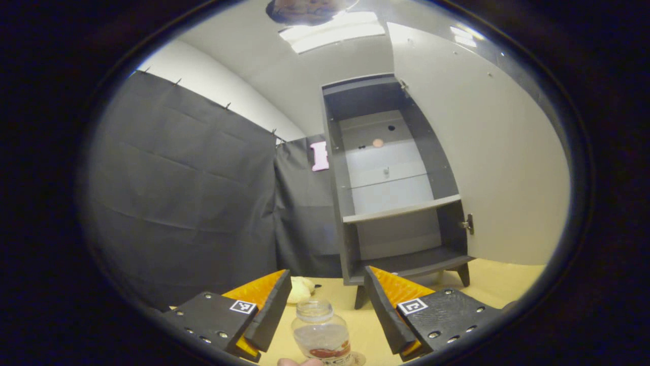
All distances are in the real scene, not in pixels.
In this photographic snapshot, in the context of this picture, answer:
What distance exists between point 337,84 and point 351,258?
45.2 cm

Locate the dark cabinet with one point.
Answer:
(350, 203)

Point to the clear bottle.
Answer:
(320, 336)

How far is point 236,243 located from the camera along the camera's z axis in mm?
500

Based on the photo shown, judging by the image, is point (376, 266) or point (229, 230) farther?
point (229, 230)

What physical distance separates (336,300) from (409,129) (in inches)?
23.23

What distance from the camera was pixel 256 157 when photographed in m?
0.753

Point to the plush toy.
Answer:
(300, 291)

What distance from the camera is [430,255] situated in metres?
0.260

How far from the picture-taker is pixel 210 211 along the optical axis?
1.509 feet

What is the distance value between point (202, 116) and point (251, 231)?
0.603m

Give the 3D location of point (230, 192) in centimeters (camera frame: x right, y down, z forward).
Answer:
(-36.7, 3.2, 55.6)

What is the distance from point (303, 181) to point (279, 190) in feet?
0.416

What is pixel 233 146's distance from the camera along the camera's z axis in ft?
2.076

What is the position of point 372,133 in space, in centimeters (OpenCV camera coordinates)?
(14.0, -17.1, 43.4)

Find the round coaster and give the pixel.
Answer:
[359, 360]

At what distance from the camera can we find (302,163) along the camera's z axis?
2.460 ft

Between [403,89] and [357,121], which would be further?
[357,121]

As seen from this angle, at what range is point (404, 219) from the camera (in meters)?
0.352

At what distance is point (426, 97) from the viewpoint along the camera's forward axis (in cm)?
21.7

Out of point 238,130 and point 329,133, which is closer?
point 329,133
